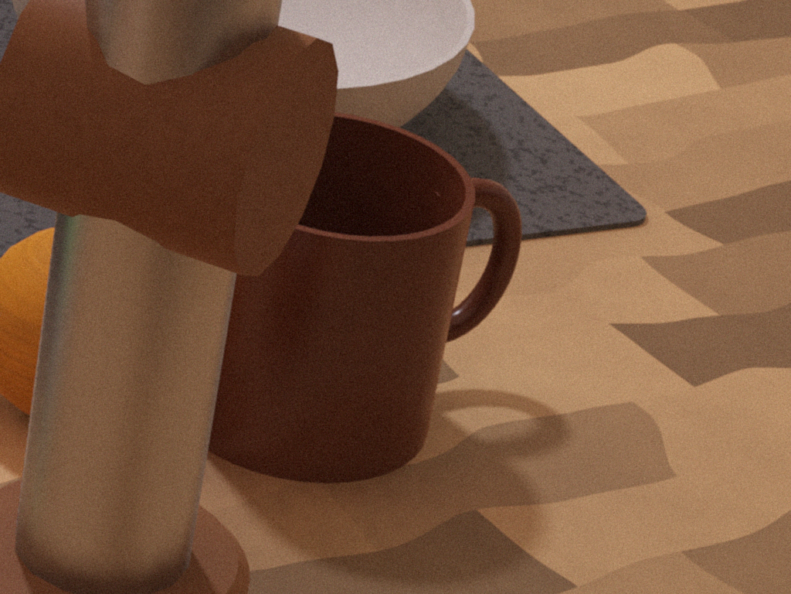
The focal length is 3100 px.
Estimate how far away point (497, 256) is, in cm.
106.7
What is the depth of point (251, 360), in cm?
99.7
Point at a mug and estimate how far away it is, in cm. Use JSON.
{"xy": [358, 311], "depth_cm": 98.4}
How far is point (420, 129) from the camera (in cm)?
125.0
